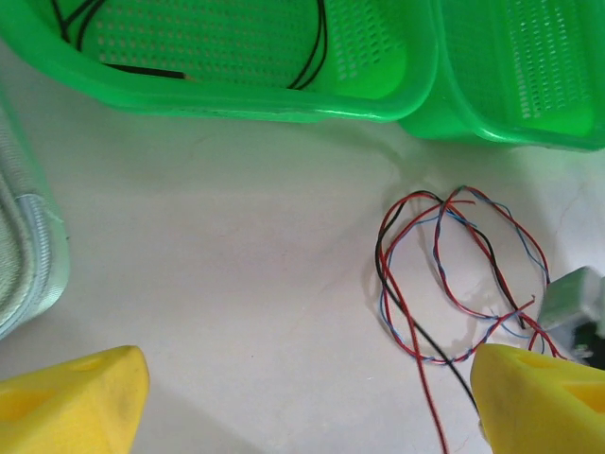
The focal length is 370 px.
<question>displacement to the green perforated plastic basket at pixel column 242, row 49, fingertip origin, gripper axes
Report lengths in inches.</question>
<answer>Left: 2.1 inches; up: 2.8 inches; forward: 10.4 inches.</answer>
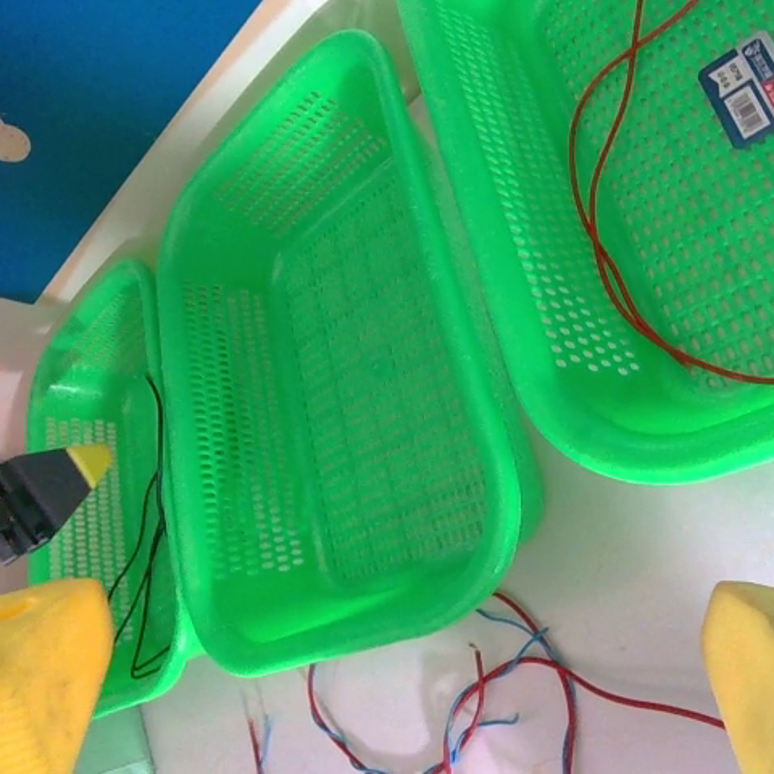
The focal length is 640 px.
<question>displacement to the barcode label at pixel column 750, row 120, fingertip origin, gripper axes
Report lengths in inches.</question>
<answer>Right: 6.8 inches; up: 2.0 inches; forward: 10.7 inches.</answer>
